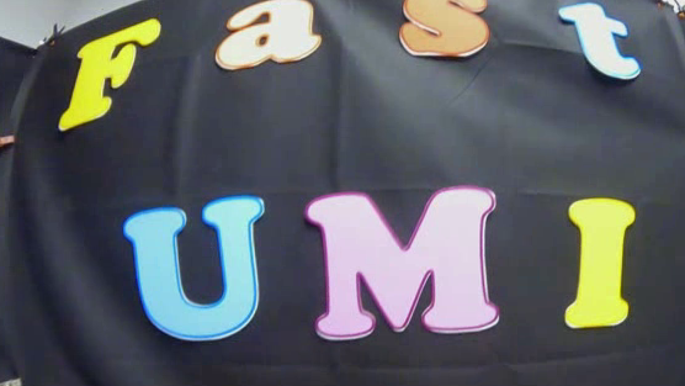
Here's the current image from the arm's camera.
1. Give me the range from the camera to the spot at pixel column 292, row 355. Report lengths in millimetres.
~776 mm
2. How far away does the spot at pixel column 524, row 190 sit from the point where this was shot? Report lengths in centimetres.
~78.3 cm
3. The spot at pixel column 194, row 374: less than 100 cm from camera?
Yep
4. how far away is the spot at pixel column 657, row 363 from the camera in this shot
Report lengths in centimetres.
~65.9 cm
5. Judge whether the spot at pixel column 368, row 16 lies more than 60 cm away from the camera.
Yep
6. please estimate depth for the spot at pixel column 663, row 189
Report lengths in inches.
~29.4 in
